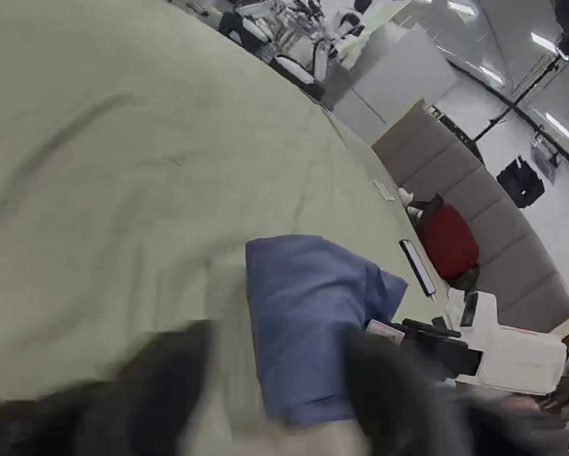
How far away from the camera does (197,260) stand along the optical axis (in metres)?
0.202

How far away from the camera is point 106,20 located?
308 millimetres

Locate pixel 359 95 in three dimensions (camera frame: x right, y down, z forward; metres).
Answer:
(0.937, -1.620, 2.938)

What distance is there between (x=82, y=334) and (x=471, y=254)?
3.037 ft

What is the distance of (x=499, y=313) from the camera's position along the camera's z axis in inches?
25.38

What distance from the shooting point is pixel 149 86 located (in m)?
0.290

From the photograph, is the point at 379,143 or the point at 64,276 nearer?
the point at 64,276

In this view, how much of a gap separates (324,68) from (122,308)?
128.20 inches

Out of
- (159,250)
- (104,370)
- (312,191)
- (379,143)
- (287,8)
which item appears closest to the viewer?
(104,370)

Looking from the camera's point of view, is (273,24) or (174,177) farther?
(273,24)

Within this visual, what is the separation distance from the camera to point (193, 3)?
3.091 meters

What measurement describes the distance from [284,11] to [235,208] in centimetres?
386.4

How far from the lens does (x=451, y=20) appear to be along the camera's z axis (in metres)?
4.720

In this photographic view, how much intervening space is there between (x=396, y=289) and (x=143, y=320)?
240mm

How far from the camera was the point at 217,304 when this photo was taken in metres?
0.191

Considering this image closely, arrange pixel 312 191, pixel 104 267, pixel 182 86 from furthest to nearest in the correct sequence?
pixel 312 191, pixel 182 86, pixel 104 267

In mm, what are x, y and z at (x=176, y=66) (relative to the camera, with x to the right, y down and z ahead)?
(-186, -276, 378)

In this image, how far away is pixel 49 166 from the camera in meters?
0.143

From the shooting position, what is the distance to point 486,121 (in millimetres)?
5066

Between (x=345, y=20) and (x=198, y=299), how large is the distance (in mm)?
3113

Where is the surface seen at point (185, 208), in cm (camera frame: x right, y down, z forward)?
(-8.7, -1.7, 22.5)

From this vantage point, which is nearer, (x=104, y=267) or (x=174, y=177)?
(x=104, y=267)

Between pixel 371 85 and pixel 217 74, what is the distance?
301.2 centimetres
